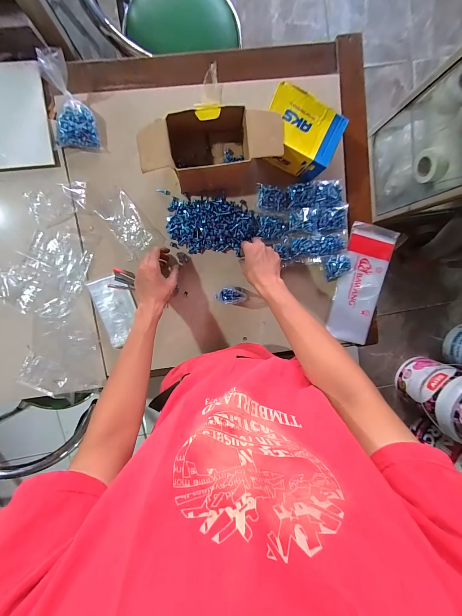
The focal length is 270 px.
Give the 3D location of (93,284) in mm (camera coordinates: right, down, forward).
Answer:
(-305, -51, 601)

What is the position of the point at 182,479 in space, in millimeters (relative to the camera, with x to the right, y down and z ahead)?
(-41, 145, 231)

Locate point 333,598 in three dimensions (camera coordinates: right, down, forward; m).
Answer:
(0.059, 0.167, 0.156)

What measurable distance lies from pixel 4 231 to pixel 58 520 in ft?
1.901

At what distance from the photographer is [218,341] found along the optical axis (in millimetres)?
648

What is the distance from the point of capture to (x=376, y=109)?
132.4 centimetres

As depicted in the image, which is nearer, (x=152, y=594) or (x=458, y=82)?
(x=152, y=594)

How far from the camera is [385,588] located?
161mm

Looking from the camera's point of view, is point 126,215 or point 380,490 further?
point 126,215

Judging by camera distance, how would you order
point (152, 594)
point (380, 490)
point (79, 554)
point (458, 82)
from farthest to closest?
point (458, 82) > point (380, 490) > point (79, 554) > point (152, 594)

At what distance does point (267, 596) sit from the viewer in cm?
15.1

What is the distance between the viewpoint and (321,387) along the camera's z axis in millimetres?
389

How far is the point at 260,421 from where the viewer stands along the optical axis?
1.055ft

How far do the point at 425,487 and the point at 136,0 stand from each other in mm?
1280

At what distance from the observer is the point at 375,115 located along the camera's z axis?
4.363 ft

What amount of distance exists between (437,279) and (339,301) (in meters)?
1.059

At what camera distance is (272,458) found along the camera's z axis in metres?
0.273

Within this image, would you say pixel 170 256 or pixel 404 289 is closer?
pixel 170 256

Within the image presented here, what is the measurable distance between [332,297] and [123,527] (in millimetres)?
587

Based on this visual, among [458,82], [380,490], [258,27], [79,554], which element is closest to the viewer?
[79,554]

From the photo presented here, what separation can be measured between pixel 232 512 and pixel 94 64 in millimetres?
792

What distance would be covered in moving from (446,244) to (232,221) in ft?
3.871

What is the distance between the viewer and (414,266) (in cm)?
138.4
